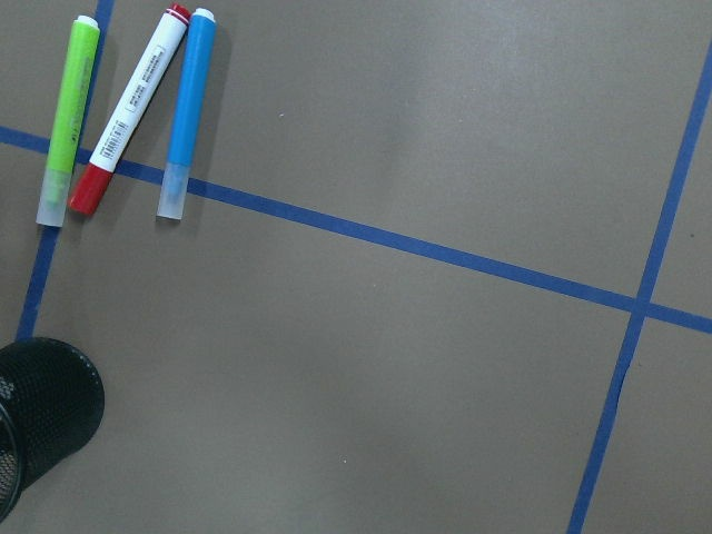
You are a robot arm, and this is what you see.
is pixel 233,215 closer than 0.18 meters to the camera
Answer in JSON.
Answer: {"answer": false}
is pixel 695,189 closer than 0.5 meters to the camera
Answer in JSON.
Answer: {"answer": true}
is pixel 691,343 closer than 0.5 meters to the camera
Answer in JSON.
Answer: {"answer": true}
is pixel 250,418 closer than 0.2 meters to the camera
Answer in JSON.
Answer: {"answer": false}
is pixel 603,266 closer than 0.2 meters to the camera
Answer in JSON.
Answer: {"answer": false}
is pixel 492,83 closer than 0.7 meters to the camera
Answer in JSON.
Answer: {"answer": true}
